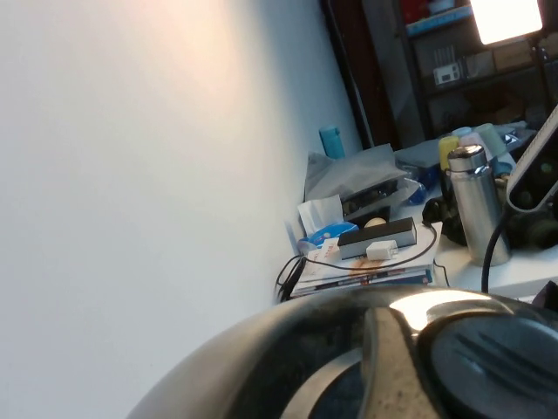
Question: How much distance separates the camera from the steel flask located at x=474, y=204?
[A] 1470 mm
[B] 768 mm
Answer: A

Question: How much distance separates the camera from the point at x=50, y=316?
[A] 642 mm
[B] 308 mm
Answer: A

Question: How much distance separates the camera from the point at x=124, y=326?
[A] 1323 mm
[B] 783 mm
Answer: B

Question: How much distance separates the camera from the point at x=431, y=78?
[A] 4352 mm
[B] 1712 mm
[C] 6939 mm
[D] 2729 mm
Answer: A

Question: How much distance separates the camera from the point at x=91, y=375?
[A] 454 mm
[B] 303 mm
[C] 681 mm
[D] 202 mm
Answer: C

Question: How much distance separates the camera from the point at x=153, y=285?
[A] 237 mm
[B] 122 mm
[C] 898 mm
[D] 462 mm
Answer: C

